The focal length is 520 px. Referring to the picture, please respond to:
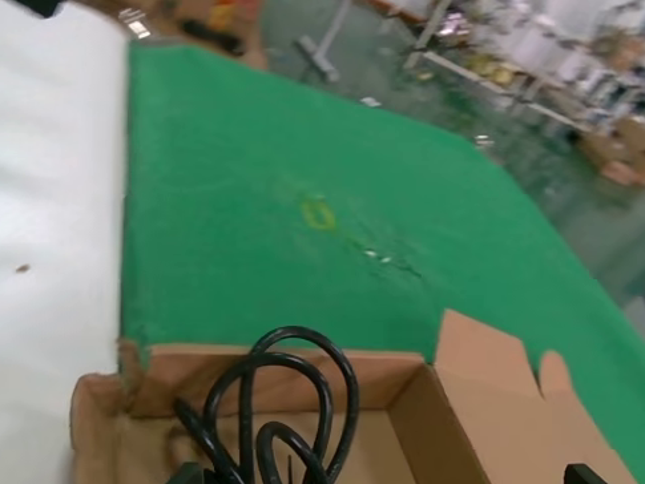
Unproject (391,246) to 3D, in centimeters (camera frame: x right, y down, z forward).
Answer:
(7.0, 0.5, 52.4)

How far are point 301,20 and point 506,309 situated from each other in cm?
388.8

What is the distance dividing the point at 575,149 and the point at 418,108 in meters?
1.845

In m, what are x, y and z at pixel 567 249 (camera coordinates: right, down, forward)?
(0.348, 0.010, 0.724)

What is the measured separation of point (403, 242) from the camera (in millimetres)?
538

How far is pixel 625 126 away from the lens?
4636 mm

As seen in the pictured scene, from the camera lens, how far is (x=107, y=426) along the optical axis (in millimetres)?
249

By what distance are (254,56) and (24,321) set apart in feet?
5.175

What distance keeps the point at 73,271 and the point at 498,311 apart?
39.1 centimetres

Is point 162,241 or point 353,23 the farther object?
point 353,23

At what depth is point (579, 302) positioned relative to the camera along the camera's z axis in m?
0.621

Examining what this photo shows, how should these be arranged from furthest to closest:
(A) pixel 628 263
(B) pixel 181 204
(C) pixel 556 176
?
(C) pixel 556 176 > (A) pixel 628 263 > (B) pixel 181 204

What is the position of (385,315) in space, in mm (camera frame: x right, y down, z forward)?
(53, 62, 436)

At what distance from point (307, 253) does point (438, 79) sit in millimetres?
4291

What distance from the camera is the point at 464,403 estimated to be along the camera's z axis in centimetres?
32.8

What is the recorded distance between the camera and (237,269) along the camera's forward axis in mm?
397

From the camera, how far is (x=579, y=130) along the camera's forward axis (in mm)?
4841

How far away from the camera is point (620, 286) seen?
283.6 cm

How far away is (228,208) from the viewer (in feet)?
1.474

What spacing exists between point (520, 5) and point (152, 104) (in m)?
4.604

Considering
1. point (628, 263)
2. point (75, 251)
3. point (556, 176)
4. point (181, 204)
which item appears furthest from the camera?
point (556, 176)
